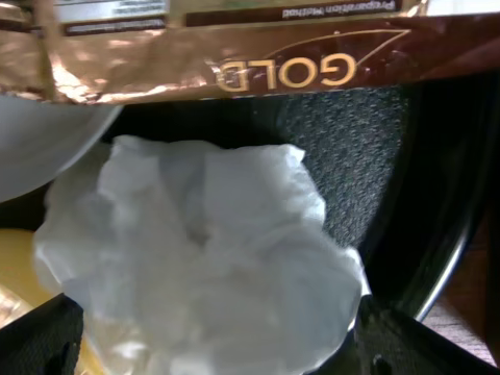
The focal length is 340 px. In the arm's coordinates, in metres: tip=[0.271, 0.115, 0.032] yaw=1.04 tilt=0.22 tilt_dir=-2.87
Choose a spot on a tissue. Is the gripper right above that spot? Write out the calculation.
Tissue: pixel (198, 240)
Going straight down, the gripper lands at: (215, 310)
Offset right in the picture ~ -0.006 m
Offset up in the picture ~ 0.018 m
Picture right, in the arm's axes = (cos(yaw), sin(yaw)) = (cos(1.04), sin(1.04)) = (0.506, 0.862)
Picture up, in the arm's axes = (-sin(yaw), cos(yaw)) = (-0.862, 0.506)
Move = offset right * picture right + offset up * picture up = -0.006 * (0.506, 0.862) + 0.018 * (-0.862, 0.506) = (-0.019, 0.004) m
Goal = tip + move = (0.271, 0.115) + (-0.019, 0.004) = (0.252, 0.119) m
Distance to move = sqrt((-0.019)**2 + 0.004**2) = 0.019 m
Lined up (within 0.02 m)? 0.019 < 0.02, so yes
